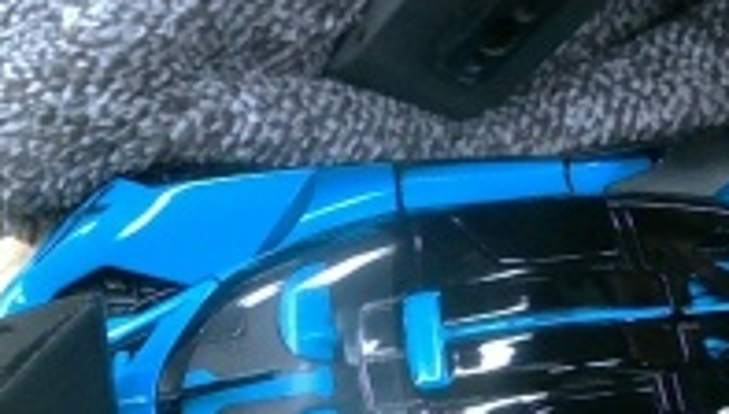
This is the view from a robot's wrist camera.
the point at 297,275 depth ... 100 millimeters.
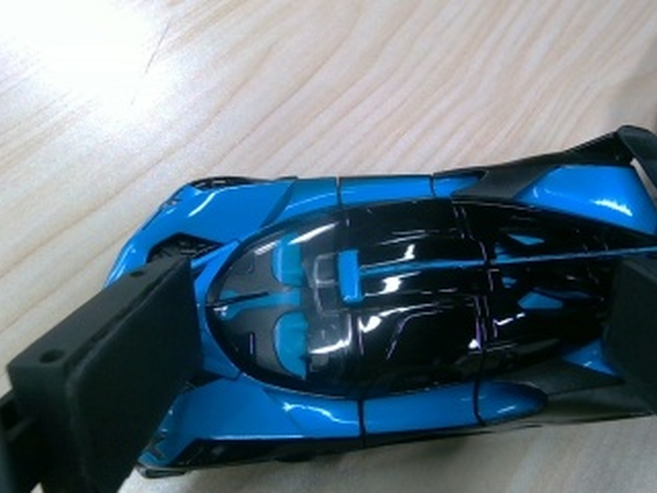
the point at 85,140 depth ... 150 millimeters.
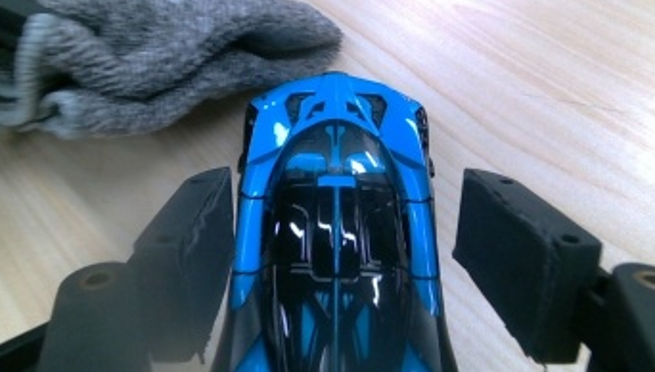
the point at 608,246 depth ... 152 millimeters.
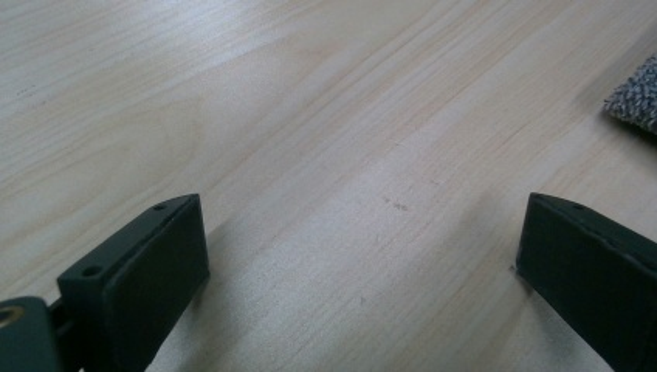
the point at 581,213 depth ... 69 millimeters.
